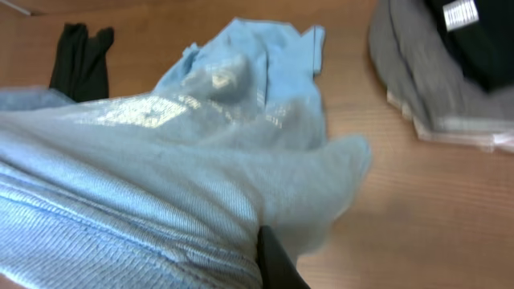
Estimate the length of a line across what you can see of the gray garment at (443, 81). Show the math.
True size ≈ 24.4 cm
Opposite edges: (374, 15), (495, 131)
Apparent size = √((495 − 374)² + (131 − 15)²) = 168 px
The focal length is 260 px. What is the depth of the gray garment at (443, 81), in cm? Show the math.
Depth = focal length × true size ÷ apparent size = 260 × 24.4 ÷ 168 = 37.8 cm
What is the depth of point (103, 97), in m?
0.65
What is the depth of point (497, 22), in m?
0.32
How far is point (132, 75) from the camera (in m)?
0.64
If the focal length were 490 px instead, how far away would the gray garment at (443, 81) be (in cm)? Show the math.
Depth = focal length × true size ÷ apparent size = 490 × 24.4 ÷ 168 = 71.2 cm
